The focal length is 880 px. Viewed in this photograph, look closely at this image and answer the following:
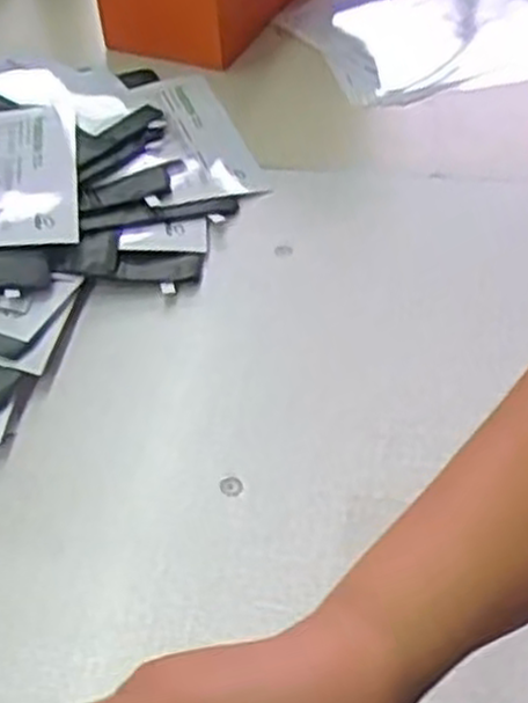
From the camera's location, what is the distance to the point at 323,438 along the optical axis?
60.0 cm

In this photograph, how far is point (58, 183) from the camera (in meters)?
0.74

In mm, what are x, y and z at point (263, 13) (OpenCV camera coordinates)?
(-2, -405, 1127)

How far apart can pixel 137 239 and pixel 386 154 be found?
25.3cm

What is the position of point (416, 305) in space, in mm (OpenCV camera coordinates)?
(119, -35, 701)

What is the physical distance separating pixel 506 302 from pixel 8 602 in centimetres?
43.0

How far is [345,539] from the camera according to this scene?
536 millimetres

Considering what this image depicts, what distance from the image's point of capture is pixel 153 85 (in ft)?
2.97

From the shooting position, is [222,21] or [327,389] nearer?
[327,389]

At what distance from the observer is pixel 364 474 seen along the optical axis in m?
0.57

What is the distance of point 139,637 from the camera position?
48.8 centimetres

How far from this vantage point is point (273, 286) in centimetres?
71.5

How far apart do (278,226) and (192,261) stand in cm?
9.0

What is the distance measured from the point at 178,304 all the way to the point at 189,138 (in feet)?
0.72

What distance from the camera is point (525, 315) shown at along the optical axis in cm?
68.1

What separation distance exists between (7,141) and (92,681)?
0.48 meters

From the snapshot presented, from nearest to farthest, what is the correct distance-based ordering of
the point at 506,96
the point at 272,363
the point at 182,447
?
the point at 182,447 < the point at 272,363 < the point at 506,96

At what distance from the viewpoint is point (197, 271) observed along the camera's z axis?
701 mm

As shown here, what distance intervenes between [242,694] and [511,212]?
0.63 metres

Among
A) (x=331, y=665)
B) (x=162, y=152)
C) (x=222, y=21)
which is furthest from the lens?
(x=222, y=21)

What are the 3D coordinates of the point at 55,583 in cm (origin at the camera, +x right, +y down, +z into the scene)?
(-12.6, 13.9, 51.4)

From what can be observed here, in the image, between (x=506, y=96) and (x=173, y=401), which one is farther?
(x=506, y=96)

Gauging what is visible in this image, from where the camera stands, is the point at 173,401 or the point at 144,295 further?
the point at 144,295
